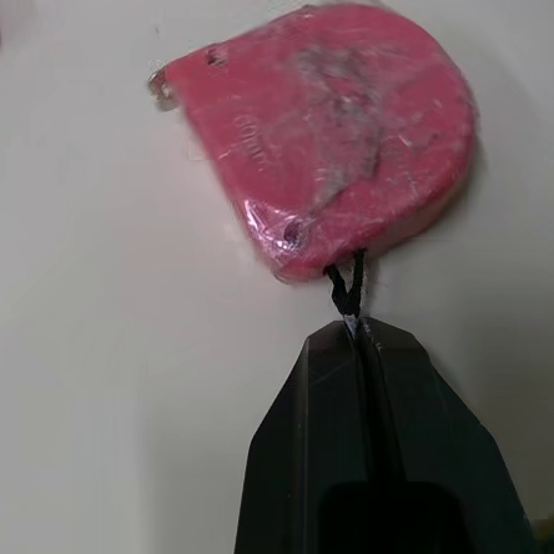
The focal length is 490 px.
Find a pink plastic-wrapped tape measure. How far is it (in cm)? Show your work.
Pixel: (328, 137)
Endpoints: (225, 194), (442, 50)
Span in the image = √((442 - 225)² + (194 - 50)²) = 260 px
Physical span ≈ 5.9 cm
Distance = focal length · physical span / span in the image = 490 · 5.9 / 260 = 11.1 cm
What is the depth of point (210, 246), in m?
0.106
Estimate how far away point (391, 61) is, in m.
0.108
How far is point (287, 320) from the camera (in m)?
0.100
